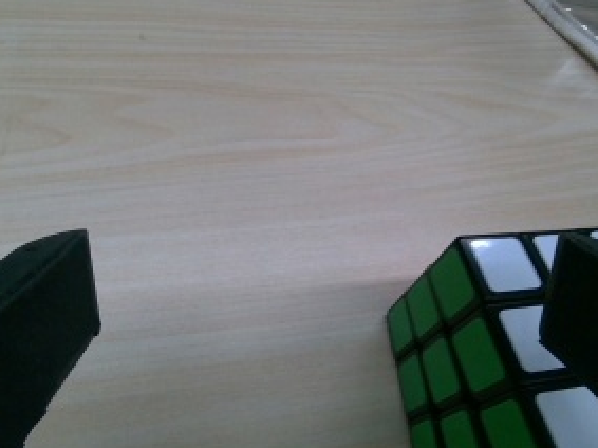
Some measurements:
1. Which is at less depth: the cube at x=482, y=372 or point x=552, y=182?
The cube at x=482, y=372 is in front.
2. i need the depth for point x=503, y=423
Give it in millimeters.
Looks like 102mm.
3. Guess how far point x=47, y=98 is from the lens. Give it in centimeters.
Roughly 19.2cm from the viewpoint.
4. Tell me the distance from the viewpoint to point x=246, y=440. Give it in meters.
Roughly 0.135m.
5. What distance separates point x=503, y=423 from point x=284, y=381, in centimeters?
Just about 6.8cm.
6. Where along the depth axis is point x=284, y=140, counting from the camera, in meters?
Point x=284, y=140 sits about 0.204m away.
